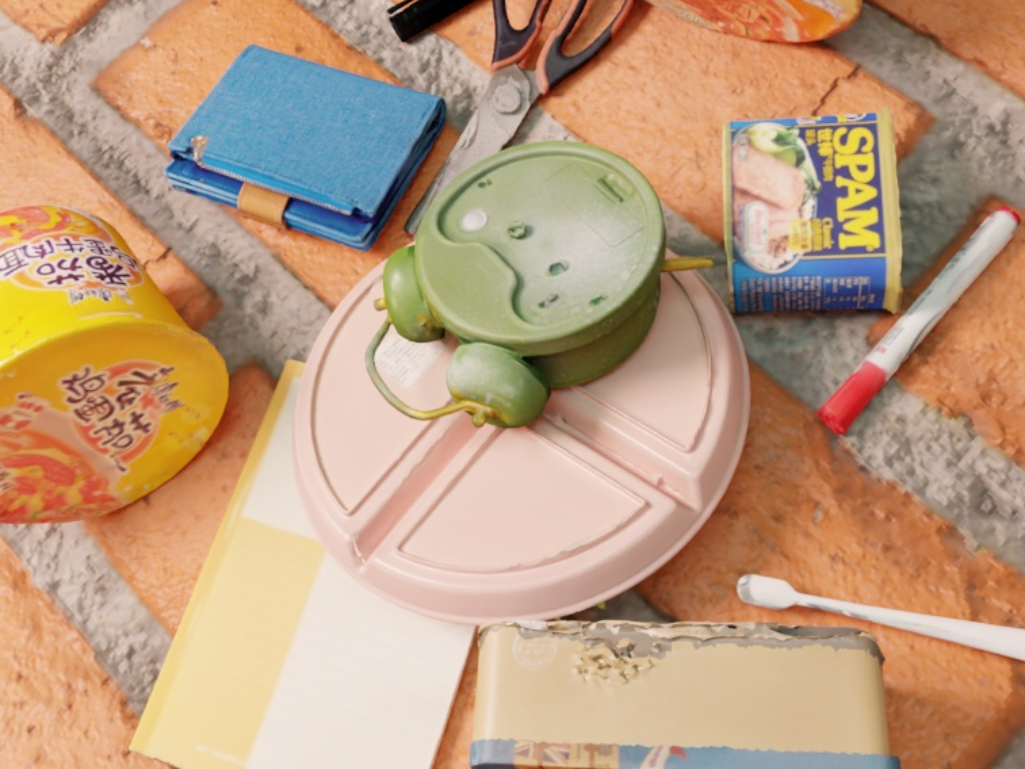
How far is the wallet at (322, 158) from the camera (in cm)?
70.2
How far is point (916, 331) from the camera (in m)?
0.604
